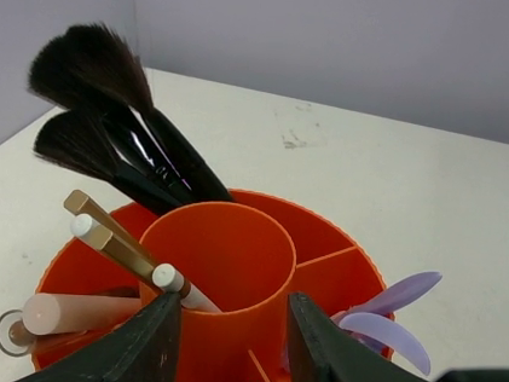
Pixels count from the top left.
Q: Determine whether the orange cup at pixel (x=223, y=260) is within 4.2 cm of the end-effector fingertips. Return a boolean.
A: false
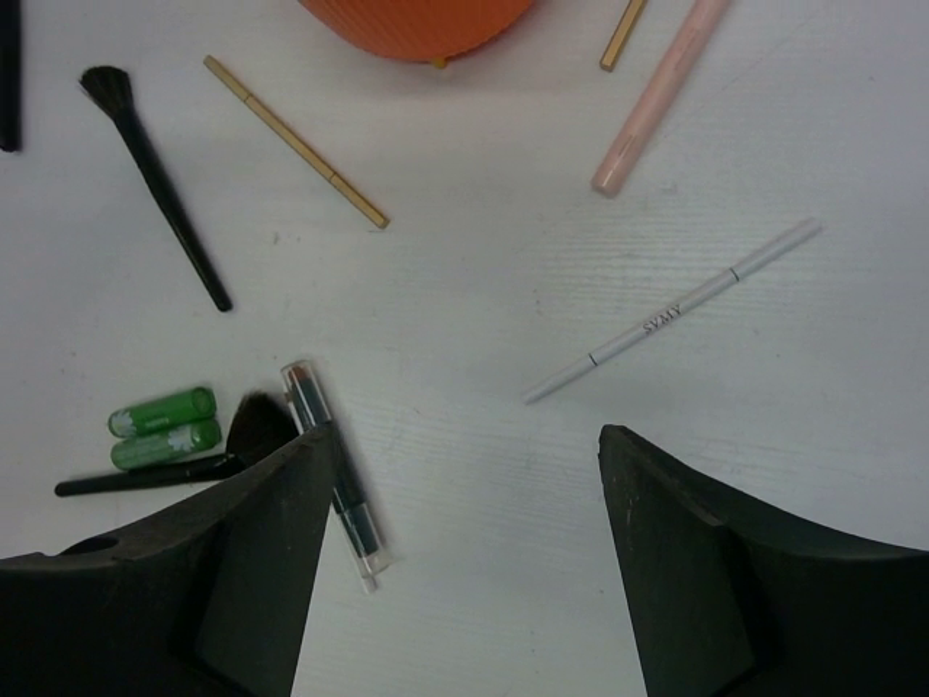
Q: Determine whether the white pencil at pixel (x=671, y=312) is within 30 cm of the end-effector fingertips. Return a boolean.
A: true
